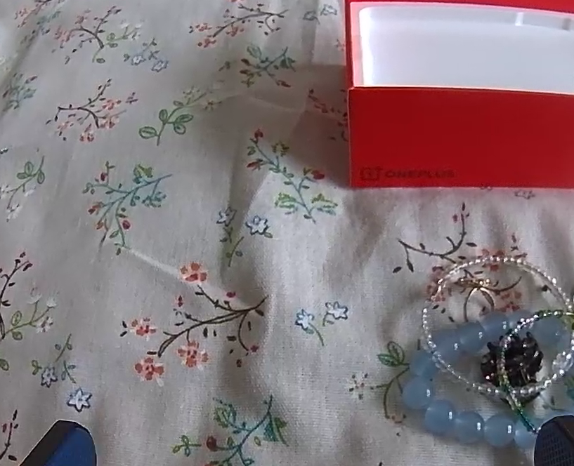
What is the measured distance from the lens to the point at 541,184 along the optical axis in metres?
0.217

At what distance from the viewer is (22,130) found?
0.286 m

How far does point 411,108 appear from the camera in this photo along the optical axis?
0.625 ft

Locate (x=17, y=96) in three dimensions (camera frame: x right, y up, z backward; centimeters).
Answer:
(-18.7, 9.6, -31.2)

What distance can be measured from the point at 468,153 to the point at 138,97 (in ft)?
0.594

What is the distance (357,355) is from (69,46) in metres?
0.289

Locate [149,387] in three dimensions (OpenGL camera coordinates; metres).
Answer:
(-0.053, -0.059, -0.187)

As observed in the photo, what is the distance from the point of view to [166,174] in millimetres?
242

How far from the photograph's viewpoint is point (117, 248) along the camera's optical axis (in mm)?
222

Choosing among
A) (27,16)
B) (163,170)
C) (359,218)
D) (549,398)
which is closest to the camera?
(549,398)

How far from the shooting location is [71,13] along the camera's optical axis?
0.356 m

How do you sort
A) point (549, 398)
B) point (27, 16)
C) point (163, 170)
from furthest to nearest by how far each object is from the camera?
point (27, 16)
point (163, 170)
point (549, 398)

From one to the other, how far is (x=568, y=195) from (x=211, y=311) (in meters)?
0.168

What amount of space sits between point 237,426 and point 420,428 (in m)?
0.066

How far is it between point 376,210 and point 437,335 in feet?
0.204

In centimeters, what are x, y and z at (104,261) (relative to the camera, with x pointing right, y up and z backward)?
(-8.2, -1.2, -22.0)

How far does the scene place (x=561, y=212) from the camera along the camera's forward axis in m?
0.209

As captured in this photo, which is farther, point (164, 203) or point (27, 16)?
point (27, 16)

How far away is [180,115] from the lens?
10.35 inches

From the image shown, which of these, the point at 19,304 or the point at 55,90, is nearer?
the point at 19,304

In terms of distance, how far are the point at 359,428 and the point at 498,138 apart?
128mm

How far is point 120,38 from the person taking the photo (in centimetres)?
31.5

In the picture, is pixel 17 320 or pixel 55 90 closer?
pixel 17 320
